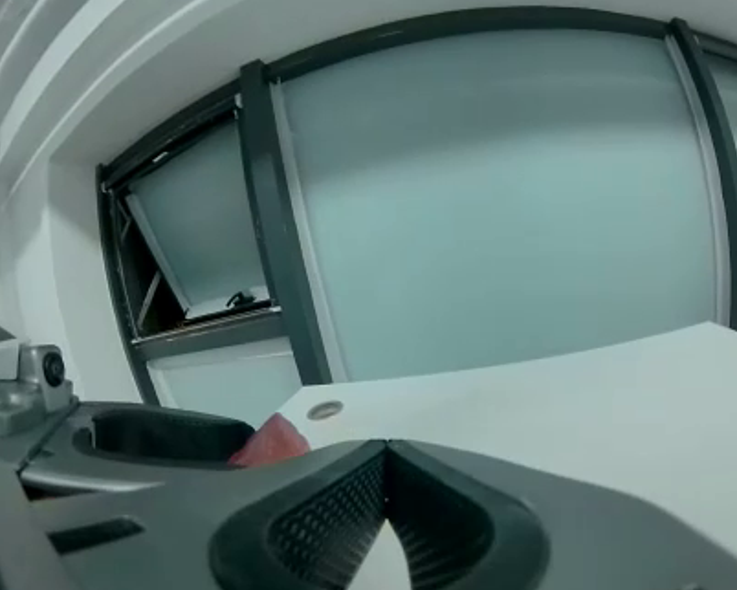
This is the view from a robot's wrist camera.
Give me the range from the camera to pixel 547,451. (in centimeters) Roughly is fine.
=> ~26cm
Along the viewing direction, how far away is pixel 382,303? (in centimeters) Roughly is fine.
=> ~89cm
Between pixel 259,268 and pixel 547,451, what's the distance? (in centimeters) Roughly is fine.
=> ~115cm
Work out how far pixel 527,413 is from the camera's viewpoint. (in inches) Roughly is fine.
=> ~13in
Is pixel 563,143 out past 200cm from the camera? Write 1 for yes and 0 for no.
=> 0
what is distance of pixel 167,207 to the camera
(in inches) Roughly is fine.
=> ~43in
